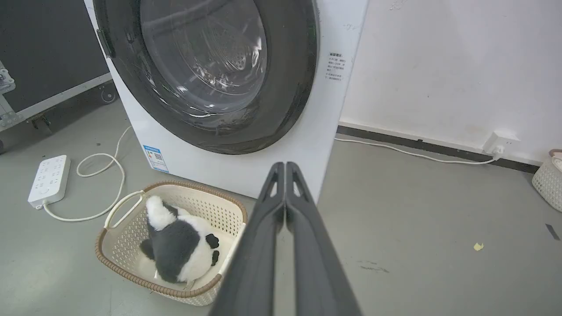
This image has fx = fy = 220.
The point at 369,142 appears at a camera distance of 100.7cm.
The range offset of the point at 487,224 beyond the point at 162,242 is 20.3cm.
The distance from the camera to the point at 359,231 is 65.8cm.
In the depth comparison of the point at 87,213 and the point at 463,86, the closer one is the point at 87,213.
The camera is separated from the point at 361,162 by 91.3cm.
